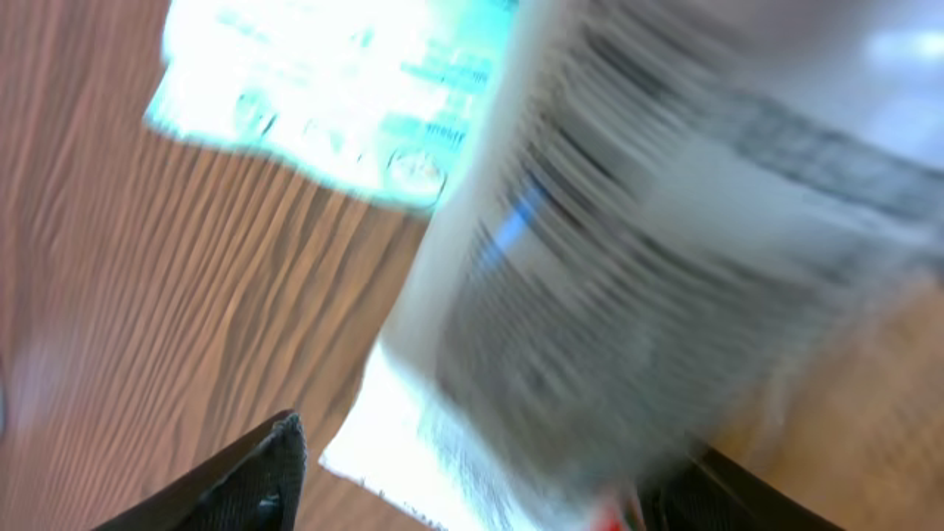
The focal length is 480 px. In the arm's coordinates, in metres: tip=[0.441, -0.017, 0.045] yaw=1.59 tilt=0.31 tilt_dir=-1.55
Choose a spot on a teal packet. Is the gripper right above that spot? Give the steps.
Teal packet: at (267, 52)
Where the gripper would land: (521, 316)
Offset right in the picture ≈ -0.048 m
Offset up in the picture ≈ 0.070 m
Picture right, in the arm's axes = (cos(yaw), sin(yaw)) = (cos(1.59), sin(1.59)) = (-0.019, 1.000)
Picture up, in the arm's axes = (-sin(yaw), cos(yaw)) = (-1.000, -0.019)
Move = offset right × picture right + offset up × picture up = -0.048 × (-0.019, 1.000) + 0.070 × (-1.000, -0.019) = (-0.069, -0.049) m
Target = tip + move = (0.441, -0.017) + (-0.069, -0.049) = (0.372, -0.066) m
Distance to move = √((-0.069)² + (-0.049)²) = 0.085 m
Lined up (within 0.02 m)? 0.085 ≥ 0.02, so no
